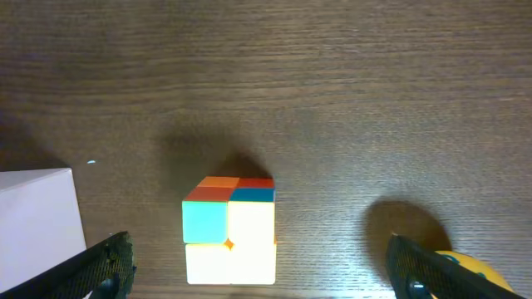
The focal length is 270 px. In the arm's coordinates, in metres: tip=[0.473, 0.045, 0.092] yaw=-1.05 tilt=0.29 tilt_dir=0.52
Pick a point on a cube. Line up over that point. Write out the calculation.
Cube: at (232, 228)
Spot straight below the gripper: (263, 200)
Error right in the picture ≈ -0.017 m
Error up in the picture ≈ -0.016 m
Picture right, in the arm's axes = (cos(yaw), sin(yaw)) = (cos(-1.05), sin(-1.05)) = (0.498, -0.867)
Picture up, in the arm's axes = (-sin(yaw), cos(yaw)) = (0.867, 0.498)
Move = error right * picture right + error up * picture up = -0.017 * (0.498, -0.867) + (-0.016) * (0.867, 0.498) = (-0.022, 0.007) m
Target = tip + move = (0.473, 0.045) + (-0.022, 0.007) = (0.451, 0.052) m
Length of the move = sqrt((-0.022)^2 + 0.007^2) = 0.023 m
Lined up already (within 0.02 m)? 0.023 >= 0.02, so no
